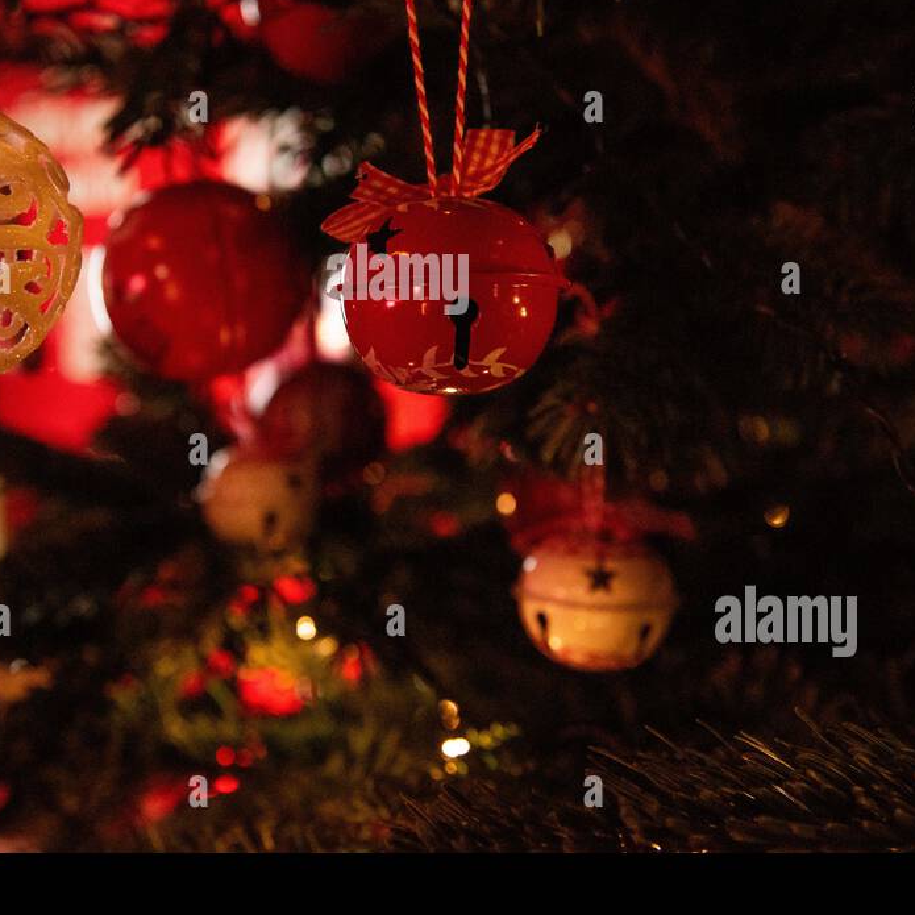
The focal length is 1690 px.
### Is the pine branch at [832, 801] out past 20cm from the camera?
yep

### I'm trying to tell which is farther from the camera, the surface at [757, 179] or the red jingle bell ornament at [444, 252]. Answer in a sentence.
My answer is the surface at [757, 179].

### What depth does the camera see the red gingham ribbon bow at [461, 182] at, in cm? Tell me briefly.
Depth: 48.1cm.

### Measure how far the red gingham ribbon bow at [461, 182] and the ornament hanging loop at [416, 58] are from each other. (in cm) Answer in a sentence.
The distance is about 4.0cm.

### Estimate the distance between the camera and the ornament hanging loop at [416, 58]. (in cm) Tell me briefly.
Roughly 46.1cm from the viewpoint.

